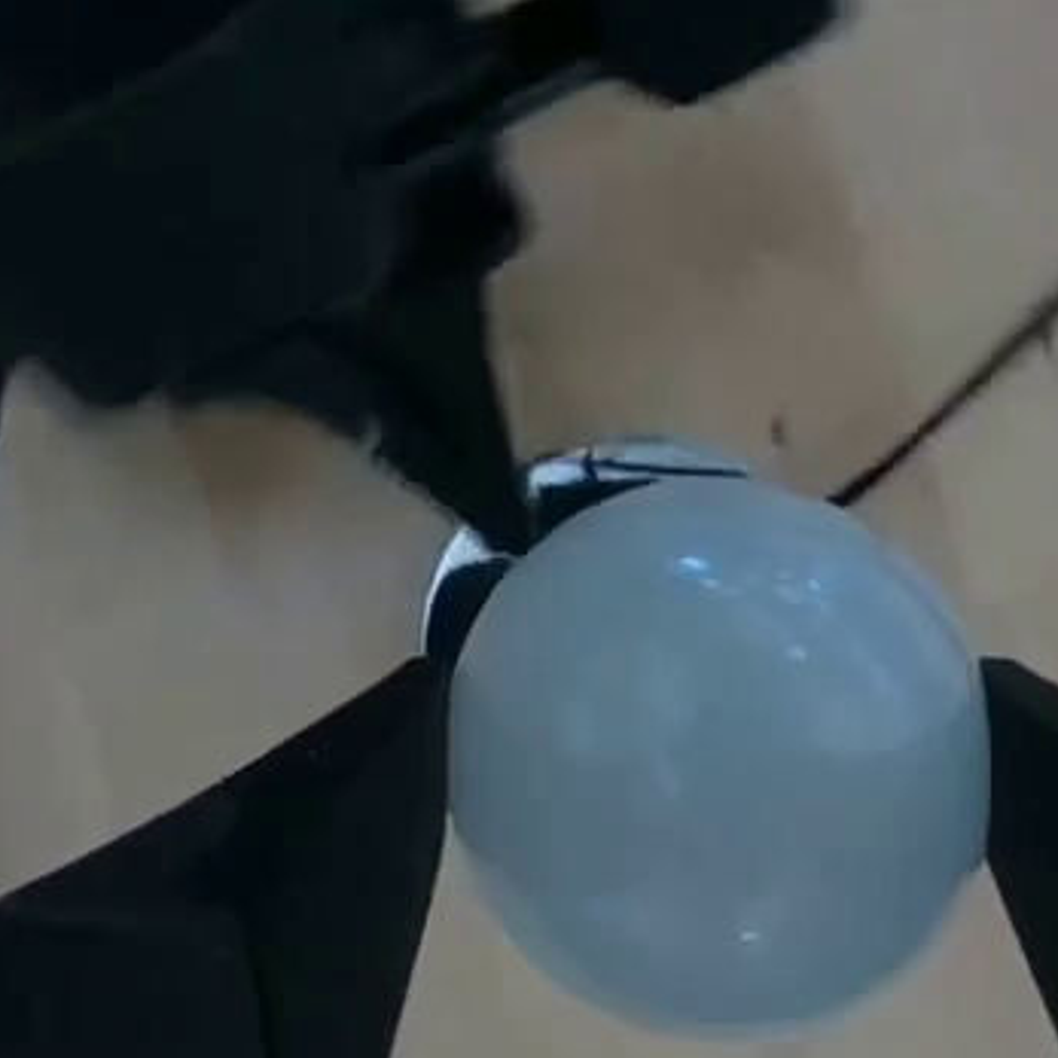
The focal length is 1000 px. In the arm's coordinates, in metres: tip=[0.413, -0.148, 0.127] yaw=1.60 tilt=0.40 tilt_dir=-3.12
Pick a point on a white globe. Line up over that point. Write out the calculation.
White globe: at (714, 745)
Where the gripper would land: (705, 691)
Offset right in the picture: about 0.000 m
Offset up in the picture: about -0.004 m
Picture right, in the arm's axes = (cos(yaw), sin(yaw)) = (cos(1.60), sin(1.60)) = (-0.029, 1.000)
Picture up, in the arm's axes = (-sin(yaw), cos(yaw)) = (-1.000, -0.029)
Move = offset right * picture right + offset up * picture up = 0.000 * (-0.029, 1.000) + (-0.004) * (-1.000, -0.029) = (0.004, 0.000) m
Goal = tip + move = (0.413, -0.148) + (0.004, 0.000) = (0.417, -0.148) m
Distance to move = sqrt(0.004^2 + 0.000^2) = 0.004 m
Already lined up (within 0.02 m)? 0.004 < 0.02, so yes
